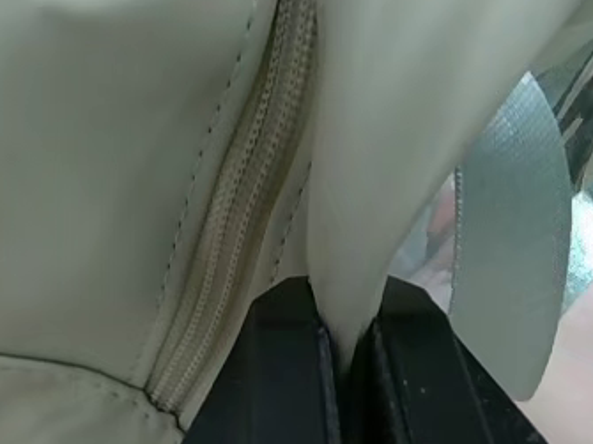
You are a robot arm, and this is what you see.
Out of point [546, 179] and point [464, 9], the one further from the camera is point [546, 179].
Out of point [342, 48] and point [112, 282], the one further from the camera is point [112, 282].
Out of point [423, 188] and point [110, 149], the one further from the camera is point [110, 149].
